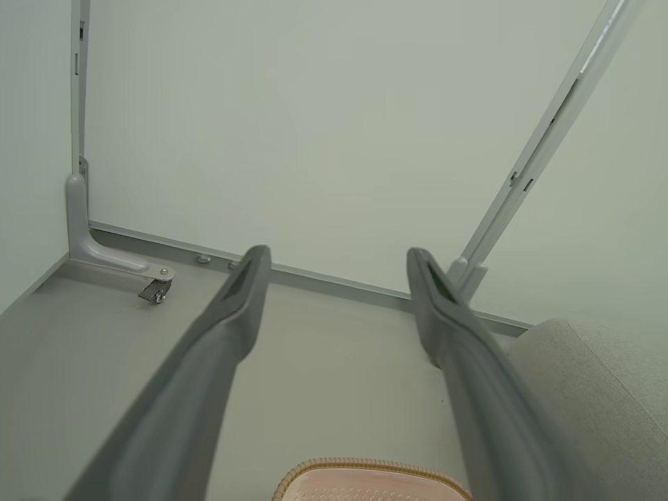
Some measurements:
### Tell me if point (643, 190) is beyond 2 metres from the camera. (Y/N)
N

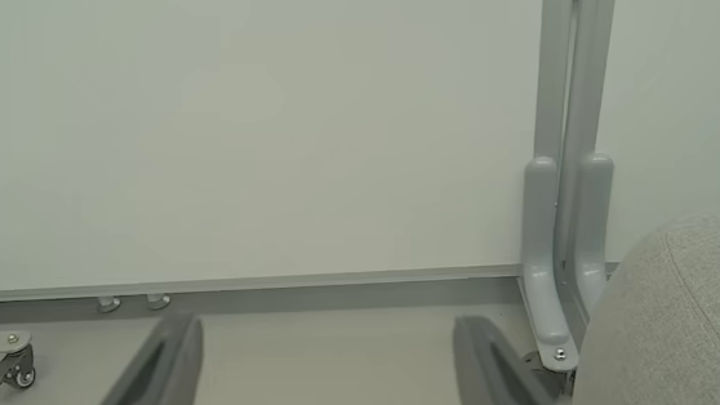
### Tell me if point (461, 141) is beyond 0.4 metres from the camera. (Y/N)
Y

